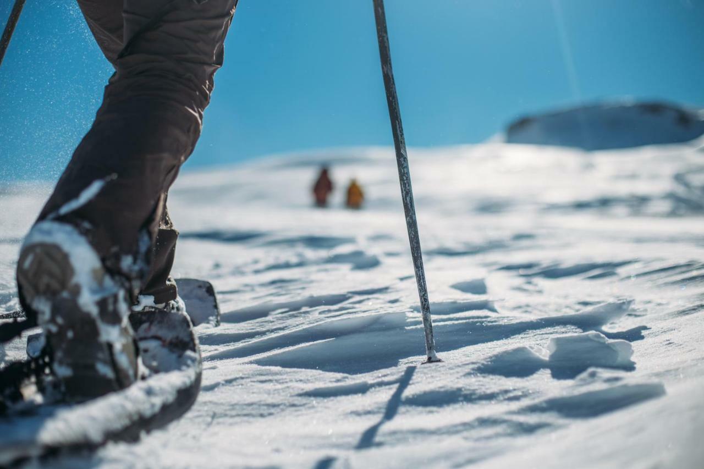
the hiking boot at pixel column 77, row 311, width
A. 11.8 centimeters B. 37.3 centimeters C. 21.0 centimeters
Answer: A
